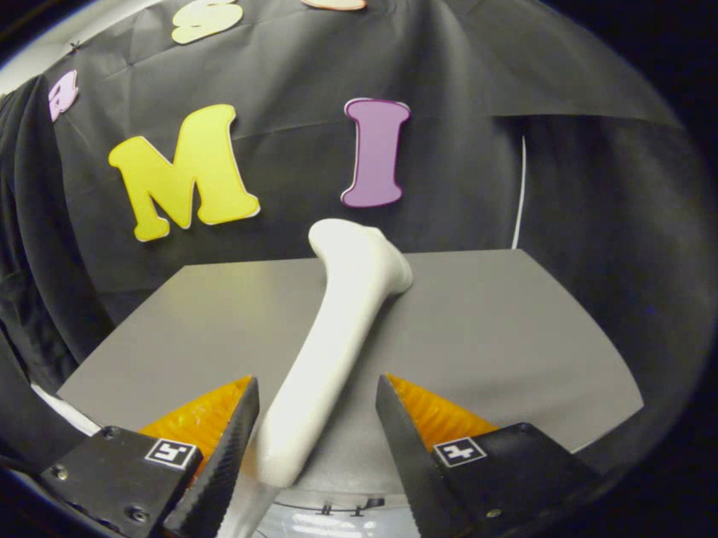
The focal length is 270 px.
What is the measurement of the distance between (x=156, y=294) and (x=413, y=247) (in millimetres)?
554

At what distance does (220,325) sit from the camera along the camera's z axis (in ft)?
0.704

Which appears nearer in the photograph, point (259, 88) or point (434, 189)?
point (259, 88)

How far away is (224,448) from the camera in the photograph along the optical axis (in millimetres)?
69

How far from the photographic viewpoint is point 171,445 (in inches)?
2.11

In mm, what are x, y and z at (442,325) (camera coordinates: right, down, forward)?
(63, 48, 194)

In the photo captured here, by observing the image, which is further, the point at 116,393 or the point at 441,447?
the point at 116,393

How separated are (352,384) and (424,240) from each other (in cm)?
55.1

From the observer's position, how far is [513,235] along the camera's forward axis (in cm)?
59.8

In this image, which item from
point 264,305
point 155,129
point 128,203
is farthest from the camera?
point 128,203

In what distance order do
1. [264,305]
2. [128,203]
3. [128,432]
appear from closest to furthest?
[128,432] < [264,305] < [128,203]

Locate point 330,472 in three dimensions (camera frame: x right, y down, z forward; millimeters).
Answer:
(-9, 113, 96)

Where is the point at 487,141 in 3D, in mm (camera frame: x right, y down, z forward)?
(300, -323, 498)

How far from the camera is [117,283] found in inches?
22.36

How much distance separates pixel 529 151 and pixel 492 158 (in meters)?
0.096

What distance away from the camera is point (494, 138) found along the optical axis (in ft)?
1.607

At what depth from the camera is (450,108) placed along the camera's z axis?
18.78 inches

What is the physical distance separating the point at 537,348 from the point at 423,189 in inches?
19.92

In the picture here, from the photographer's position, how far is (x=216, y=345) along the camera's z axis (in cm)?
18.9

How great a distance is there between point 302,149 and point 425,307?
0.465 m

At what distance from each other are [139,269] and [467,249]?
867 mm

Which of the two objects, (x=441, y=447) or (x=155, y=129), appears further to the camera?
(x=155, y=129)

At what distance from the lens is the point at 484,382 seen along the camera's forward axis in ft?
0.458
